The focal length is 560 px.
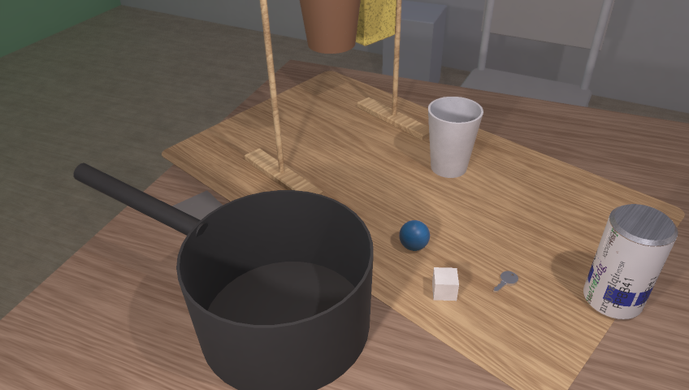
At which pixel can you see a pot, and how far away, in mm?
(268, 283), 686 mm

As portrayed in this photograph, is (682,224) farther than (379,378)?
Yes

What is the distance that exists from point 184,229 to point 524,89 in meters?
1.680

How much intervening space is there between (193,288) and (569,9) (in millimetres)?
1737

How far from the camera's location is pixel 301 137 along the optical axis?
95.3cm

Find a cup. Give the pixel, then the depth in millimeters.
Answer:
(451, 135), 797 millimeters

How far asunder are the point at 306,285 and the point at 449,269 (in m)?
0.174

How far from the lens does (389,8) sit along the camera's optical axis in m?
0.850

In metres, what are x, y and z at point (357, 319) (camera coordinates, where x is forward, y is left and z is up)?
(0.556, -0.013, -0.124)

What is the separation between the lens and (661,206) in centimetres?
79.0

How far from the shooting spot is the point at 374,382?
0.579m

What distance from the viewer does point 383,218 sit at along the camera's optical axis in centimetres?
78.1

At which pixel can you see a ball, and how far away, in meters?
[414, 235], 0.704 meters

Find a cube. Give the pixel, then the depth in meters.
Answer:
(445, 283), 0.647 meters

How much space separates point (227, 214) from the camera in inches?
25.08

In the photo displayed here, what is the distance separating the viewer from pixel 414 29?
2691 millimetres

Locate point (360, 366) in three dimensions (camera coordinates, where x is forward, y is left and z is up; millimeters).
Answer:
(594, -17, -183)

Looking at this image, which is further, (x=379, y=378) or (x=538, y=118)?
(x=538, y=118)

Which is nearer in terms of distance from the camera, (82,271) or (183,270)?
(183,270)

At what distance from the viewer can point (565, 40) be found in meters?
1.948

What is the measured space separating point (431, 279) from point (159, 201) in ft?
1.101
